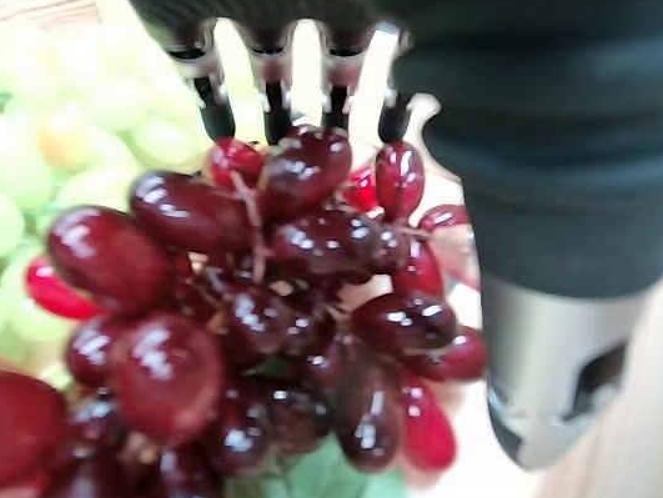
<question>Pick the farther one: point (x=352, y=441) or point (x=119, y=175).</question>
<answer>point (x=119, y=175)</answer>
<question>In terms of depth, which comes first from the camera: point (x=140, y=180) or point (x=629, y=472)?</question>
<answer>point (x=140, y=180)</answer>
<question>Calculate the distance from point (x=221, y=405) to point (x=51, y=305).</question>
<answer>6.0 centimetres</answer>
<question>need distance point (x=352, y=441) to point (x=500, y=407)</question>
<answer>3.5 centimetres</answer>
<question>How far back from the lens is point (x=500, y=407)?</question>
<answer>8.0 centimetres</answer>
